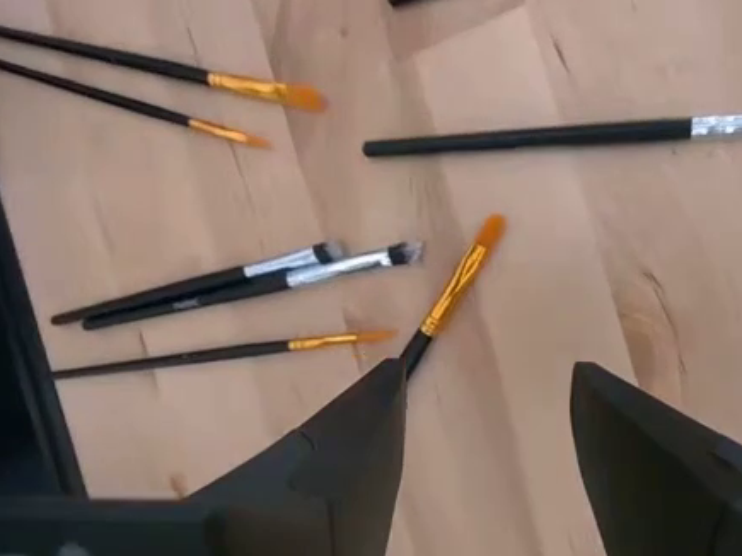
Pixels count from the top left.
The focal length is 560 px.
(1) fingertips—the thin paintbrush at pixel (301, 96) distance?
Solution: Close to 0.145 metres.
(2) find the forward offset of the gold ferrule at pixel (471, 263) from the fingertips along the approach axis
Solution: Around 0.083 metres to go.
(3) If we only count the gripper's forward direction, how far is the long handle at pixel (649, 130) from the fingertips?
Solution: Around 0.077 metres forward.
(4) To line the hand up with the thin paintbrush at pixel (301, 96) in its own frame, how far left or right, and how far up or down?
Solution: You'd move 0.062 metres left and 0.058 metres up.
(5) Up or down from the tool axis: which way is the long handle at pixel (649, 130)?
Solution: You'd move up.
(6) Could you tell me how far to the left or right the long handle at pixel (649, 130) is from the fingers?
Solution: My estimate is 0.051 metres right.
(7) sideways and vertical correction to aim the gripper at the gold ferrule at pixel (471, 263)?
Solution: Jog 0.001 metres left and 0.005 metres up.
